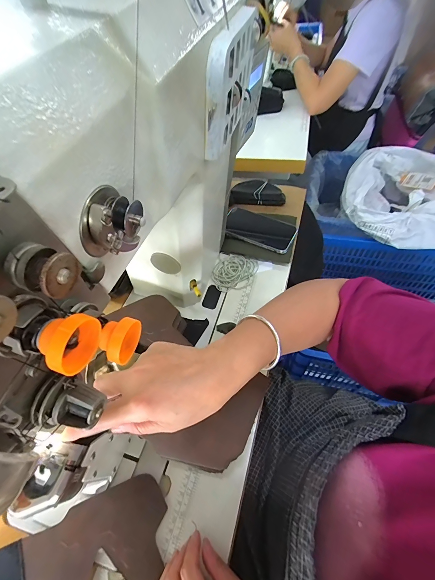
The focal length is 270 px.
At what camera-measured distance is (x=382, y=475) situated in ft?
0.753

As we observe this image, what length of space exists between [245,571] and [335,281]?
0.469 metres

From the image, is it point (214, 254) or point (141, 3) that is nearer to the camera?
point (141, 3)

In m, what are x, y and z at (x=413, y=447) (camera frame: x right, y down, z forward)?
(0.161, 0.129, 0.217)

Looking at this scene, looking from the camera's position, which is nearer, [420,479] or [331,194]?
[420,479]

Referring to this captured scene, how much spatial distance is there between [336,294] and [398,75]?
184.4cm

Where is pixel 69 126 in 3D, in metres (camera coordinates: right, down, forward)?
(-0.062, -0.068, 0.111)

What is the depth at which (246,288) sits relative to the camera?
53.6 cm

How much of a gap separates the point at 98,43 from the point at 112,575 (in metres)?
0.505

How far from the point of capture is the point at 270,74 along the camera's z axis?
108.5 centimetres

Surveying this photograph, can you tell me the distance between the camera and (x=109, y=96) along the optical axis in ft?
0.419

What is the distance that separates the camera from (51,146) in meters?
0.104

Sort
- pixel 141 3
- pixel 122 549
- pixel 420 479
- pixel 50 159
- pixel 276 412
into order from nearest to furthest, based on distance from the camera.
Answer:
pixel 50 159 < pixel 141 3 < pixel 420 479 < pixel 122 549 < pixel 276 412

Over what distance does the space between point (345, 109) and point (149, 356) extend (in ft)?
4.019

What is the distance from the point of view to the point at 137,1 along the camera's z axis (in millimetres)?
157

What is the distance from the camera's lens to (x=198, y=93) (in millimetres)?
214

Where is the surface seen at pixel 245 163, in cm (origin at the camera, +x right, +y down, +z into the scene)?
(8.5, -39.1, 81.9)

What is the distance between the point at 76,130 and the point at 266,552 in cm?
60.5

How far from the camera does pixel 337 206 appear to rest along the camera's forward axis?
1206mm

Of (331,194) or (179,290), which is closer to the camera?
(179,290)

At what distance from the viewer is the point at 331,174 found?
3.704 feet

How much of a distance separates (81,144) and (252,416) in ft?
1.151

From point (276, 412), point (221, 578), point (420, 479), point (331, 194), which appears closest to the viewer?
point (420, 479)
